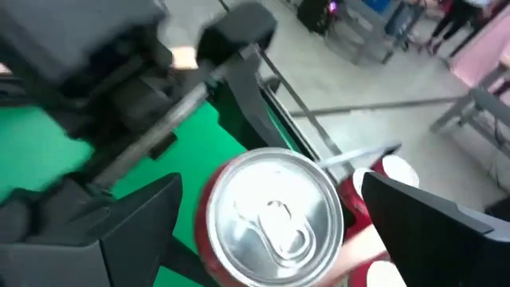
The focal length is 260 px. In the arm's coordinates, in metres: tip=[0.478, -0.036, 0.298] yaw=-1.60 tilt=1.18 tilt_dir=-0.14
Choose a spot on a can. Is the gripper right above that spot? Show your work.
Can: pixel (269, 219)
Going straight down, the gripper lands at: (278, 186)
Offset right in the picture ≈ -0.004 m
Offset up in the picture ≈ -0.015 m
Picture right, in the arm's axes = (cos(yaw), sin(yaw)) = (cos(-1.60), sin(-1.60)) = (-0.029, -1.000)
Picture up, in the arm's axes = (-sin(yaw), cos(yaw)) = (1.000, -0.029)
Move = offset right * picture right + offset up * picture up = -0.004 * (-0.029, -1.000) + (-0.015) * (1.000, -0.029) = (-0.015, 0.004) m
Target = tip + move = (0.478, -0.036) + (-0.015, 0.004) = (0.463, -0.032) m
Length of the move = sqrt((-0.015)^2 + 0.004^2) = 0.016 m
Lined up (within 0.02 m)? 0.016 < 0.02, so yes
